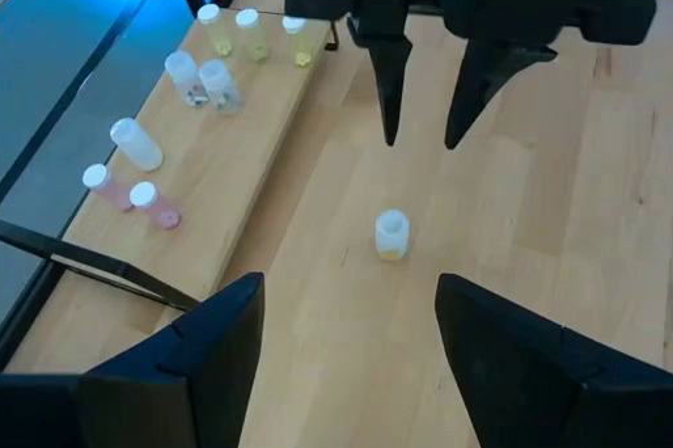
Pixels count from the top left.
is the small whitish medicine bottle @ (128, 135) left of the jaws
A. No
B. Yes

B.

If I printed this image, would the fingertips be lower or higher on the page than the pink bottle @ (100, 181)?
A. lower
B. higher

A.

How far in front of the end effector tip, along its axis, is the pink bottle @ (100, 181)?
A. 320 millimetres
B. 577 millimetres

A.

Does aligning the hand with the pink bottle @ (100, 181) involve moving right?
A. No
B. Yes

A.

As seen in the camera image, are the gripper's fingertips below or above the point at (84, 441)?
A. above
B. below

A.

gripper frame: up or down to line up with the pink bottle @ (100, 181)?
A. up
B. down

B.

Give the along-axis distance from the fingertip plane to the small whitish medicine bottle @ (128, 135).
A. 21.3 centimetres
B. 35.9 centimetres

B.

